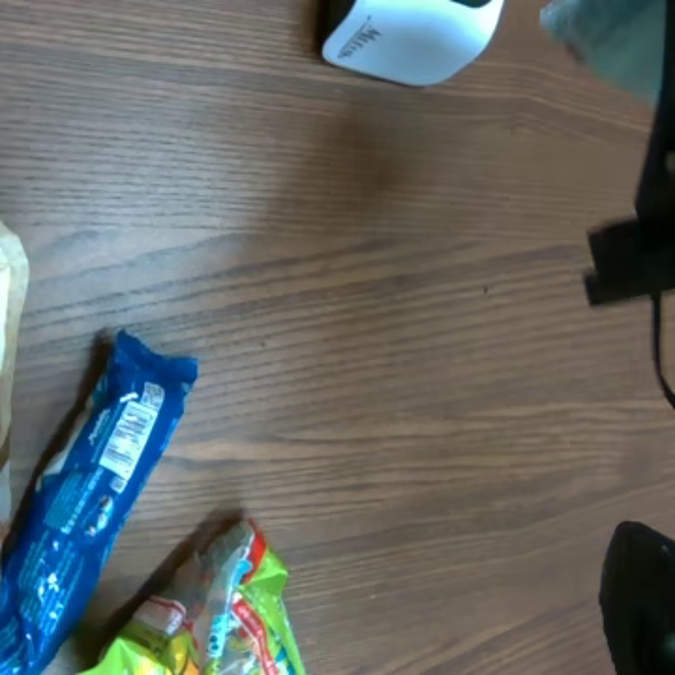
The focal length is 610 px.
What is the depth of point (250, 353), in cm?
36.1
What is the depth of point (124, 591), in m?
0.34
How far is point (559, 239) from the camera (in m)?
0.45
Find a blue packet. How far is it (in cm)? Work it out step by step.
Pixel: (96, 475)
Edge pixels: (36, 492), (117, 533)
Apparent size = √((117 - 36)² + (533 - 492)²) = 91 px
Physical size ≈ 4.4 cm
Depth = focal length · physical size / apparent size = 610 · 4.4 / 91 = 29.5 cm
